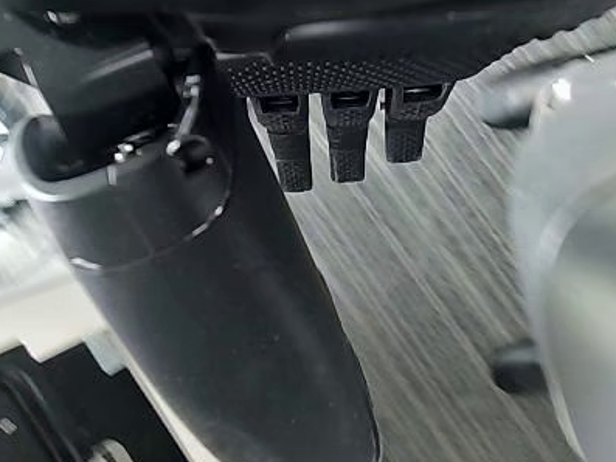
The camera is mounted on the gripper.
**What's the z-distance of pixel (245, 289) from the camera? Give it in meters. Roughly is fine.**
0.08 m

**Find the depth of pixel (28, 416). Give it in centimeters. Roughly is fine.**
38 cm

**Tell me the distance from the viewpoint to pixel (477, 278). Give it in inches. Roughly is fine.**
24 in

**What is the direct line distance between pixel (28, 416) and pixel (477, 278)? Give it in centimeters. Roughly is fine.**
52 cm

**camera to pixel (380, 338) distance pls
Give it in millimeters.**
689 mm

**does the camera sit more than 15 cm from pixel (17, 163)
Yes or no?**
no

